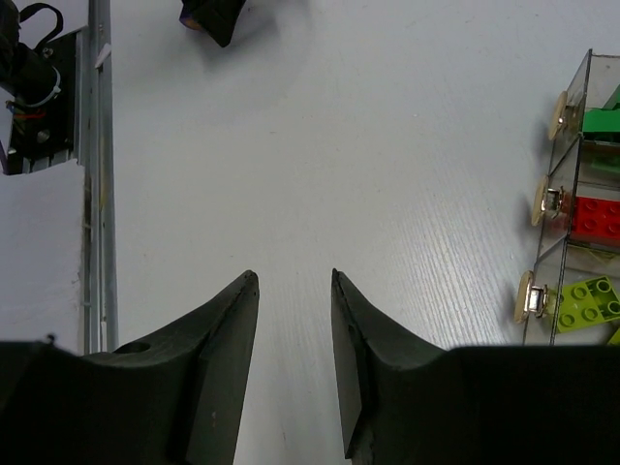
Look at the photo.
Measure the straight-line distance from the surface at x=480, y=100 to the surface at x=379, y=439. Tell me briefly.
roughly 0.385 m
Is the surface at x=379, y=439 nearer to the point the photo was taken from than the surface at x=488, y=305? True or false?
True
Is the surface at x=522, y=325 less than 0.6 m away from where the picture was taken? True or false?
True
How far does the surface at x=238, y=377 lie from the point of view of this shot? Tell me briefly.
The depth is 0.112 m.
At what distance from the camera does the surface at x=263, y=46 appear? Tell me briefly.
Close to 0.465 m.
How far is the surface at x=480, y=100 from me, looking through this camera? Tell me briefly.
0.372 m.
